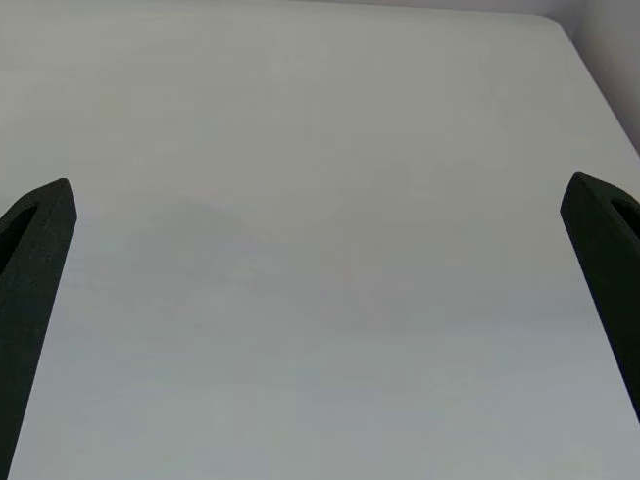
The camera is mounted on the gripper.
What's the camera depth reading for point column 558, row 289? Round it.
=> approx. 0.42 meters
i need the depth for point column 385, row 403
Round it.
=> approx. 0.35 meters
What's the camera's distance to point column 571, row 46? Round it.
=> approx. 0.67 meters
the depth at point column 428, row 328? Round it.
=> approx. 0.39 meters
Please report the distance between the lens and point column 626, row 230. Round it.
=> approx. 0.11 meters
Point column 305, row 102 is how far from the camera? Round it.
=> approx. 0.55 meters
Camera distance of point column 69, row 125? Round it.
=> approx. 0.50 meters
